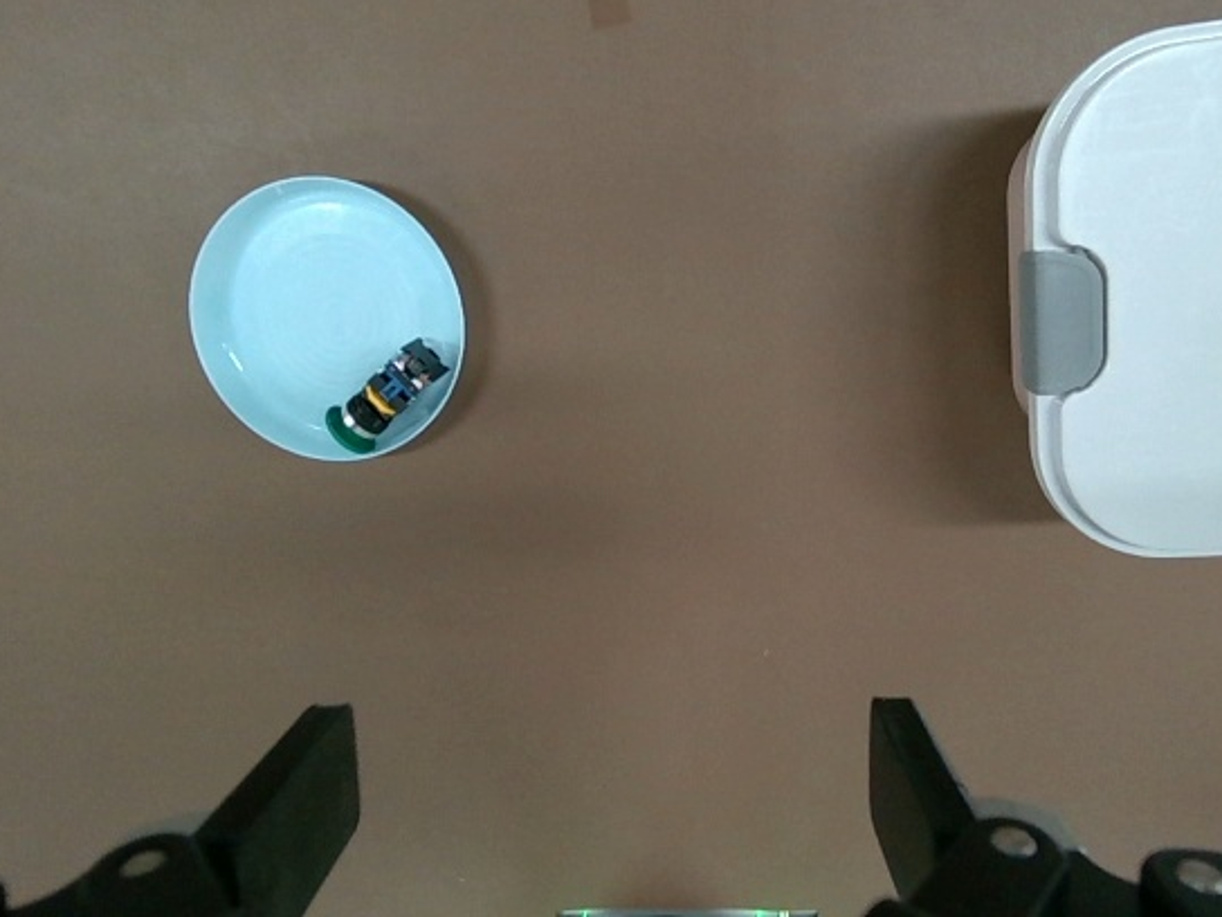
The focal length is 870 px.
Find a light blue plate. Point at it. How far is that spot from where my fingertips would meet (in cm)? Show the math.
Where the fingertips would meet: at (619, 716), depth: about 16.4 cm
Light blue plate: at (320, 277), depth: about 57.0 cm
Forward = object depth - fingertip depth = 57.0 - 16.4 = 40.6 cm
Right of the fingertips: about -22.2 cm
Down from the fingertips: about -13.4 cm
Distance = sqrt(forward^2 + right^2 + down^2) = sqrt(40.6^2 + (-22.2)^2 + (-13.4)^2) = 48.2 cm
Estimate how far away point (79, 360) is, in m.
0.601
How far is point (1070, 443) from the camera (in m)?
0.396
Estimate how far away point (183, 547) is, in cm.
62.5
